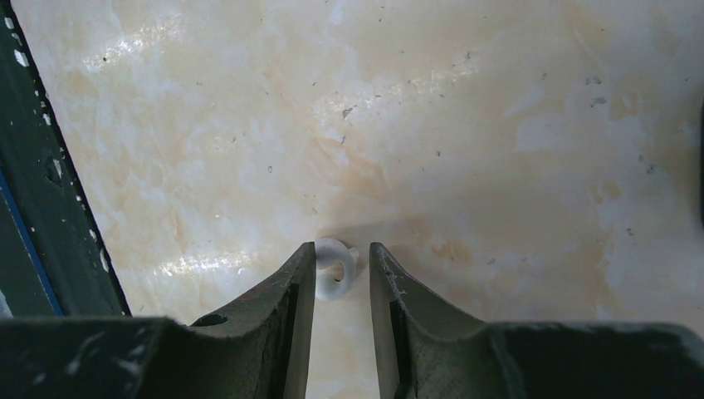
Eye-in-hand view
How far does the small white earbud seen at (334, 278) lie from the point of view of this shot? -> 6.4 inches
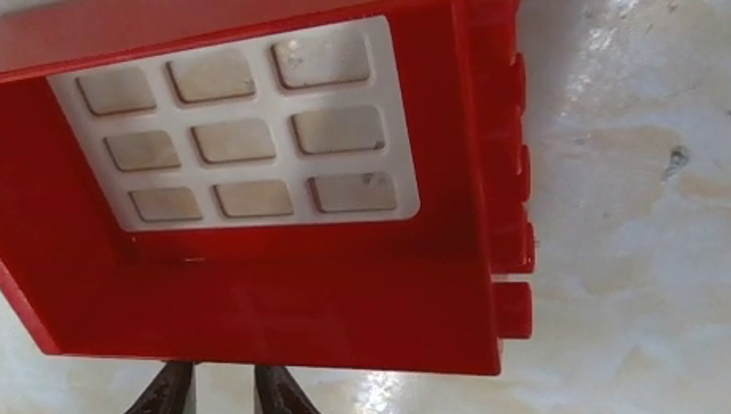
How far does the surface at (134, 31) lie from the point of view of this shot? -> 4.1 inches
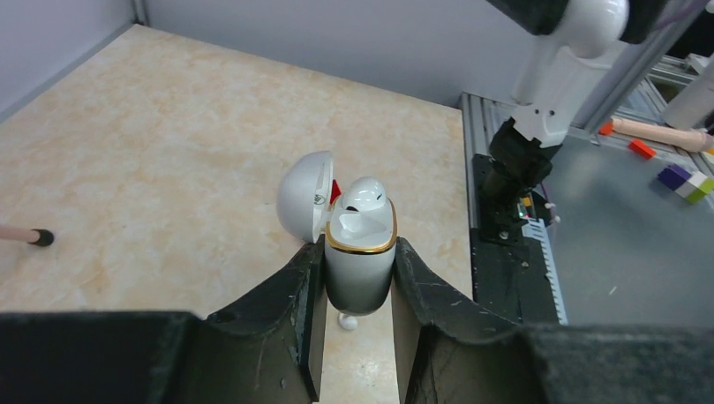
How far does the worktop seen at (153, 145) lie from the point of view of this shot? -> 22.6 inches
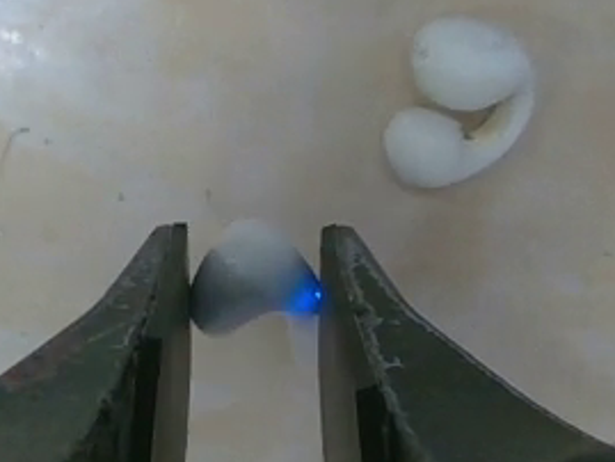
How far does the earbud seen at (236, 287) lie from the point of view of this shot? -> 6.0 inches
